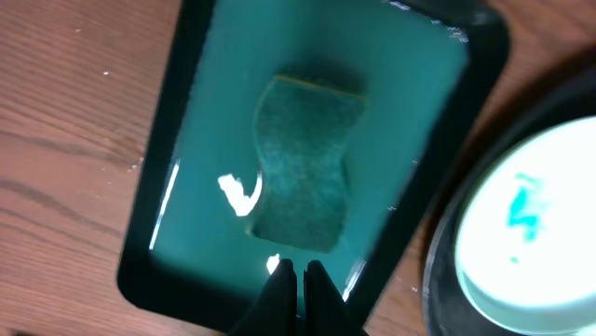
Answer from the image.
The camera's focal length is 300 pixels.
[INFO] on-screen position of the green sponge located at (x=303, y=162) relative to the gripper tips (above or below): Above.
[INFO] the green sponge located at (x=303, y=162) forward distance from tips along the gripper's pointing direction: 12.2 cm.
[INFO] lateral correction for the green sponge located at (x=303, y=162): 0.3 cm to the right.
